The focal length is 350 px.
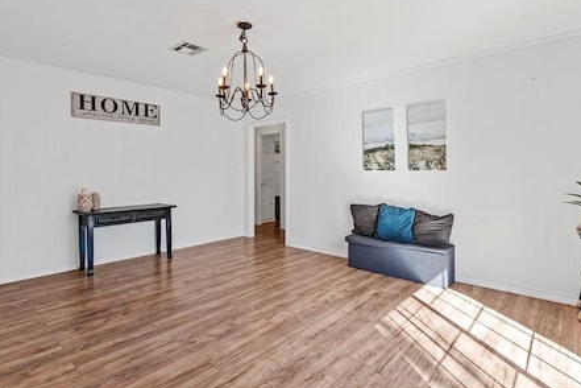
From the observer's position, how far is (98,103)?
4417 mm

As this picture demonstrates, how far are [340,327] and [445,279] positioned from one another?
1.73 m

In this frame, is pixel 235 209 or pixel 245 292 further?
pixel 235 209

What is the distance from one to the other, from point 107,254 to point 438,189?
4.39 metres

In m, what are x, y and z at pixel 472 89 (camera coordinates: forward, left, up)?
(4.25, -2.01, 1.20)

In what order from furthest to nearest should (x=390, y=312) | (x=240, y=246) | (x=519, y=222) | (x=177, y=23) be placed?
1. (x=240, y=246)
2. (x=519, y=222)
3. (x=390, y=312)
4. (x=177, y=23)

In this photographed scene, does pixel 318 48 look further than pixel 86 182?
No

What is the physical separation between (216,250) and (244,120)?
254cm

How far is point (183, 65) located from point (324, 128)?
2.37 metres

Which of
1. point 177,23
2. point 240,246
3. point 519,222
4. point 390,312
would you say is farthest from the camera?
point 240,246

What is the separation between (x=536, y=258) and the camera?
401 centimetres

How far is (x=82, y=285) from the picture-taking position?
3.73m

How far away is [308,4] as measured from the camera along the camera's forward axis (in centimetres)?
269

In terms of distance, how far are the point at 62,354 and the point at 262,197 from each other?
6.27 m

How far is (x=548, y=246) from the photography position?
394 centimetres

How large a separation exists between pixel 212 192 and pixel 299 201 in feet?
5.10

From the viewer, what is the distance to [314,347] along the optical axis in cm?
270

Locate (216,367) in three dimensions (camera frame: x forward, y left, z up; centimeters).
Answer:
(236, 51, -113)

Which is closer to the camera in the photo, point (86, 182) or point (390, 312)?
point (390, 312)

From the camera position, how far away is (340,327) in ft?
10.00

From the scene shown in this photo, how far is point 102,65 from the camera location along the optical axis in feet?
13.0

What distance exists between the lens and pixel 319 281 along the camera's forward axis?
4.23 meters

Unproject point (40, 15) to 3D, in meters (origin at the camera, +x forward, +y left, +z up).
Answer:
(2.56, 2.08, 1.48)
